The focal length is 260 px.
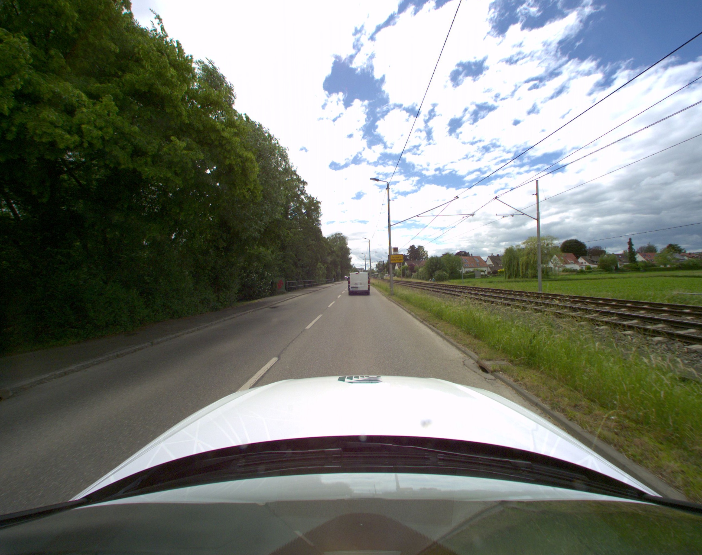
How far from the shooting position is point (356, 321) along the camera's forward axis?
29.5ft

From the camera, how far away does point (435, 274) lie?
71.8 meters

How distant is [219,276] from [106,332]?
271 inches

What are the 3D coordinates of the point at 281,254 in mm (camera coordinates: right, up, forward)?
(-8115, 2373, 28759)

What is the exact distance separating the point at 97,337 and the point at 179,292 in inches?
142

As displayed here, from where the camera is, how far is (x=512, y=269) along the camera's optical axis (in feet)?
260

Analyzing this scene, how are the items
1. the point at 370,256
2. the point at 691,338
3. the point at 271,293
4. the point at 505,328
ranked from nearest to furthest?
the point at 505,328 → the point at 691,338 → the point at 271,293 → the point at 370,256

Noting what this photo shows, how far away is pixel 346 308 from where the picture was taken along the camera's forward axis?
1305cm

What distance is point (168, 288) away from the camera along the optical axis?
1068 cm

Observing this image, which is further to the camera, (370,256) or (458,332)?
(370,256)

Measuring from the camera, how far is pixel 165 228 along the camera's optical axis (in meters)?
8.17

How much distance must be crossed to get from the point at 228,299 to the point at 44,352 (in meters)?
9.05

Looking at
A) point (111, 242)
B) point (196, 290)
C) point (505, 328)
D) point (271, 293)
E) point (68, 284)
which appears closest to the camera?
point (505, 328)

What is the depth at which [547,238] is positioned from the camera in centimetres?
7267

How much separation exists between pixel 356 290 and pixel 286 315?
1061cm

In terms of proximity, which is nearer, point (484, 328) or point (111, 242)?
point (484, 328)

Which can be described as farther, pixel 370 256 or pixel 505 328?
pixel 370 256

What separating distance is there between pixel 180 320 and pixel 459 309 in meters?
10.6

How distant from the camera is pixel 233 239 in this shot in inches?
588

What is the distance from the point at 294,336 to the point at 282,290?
2206cm

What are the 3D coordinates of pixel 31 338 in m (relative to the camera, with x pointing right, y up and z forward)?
(-9.56, -1.80, 7.74)

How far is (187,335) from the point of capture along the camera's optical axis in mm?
7954

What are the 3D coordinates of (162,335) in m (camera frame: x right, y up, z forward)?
(-5.64, -1.70, 7.67)
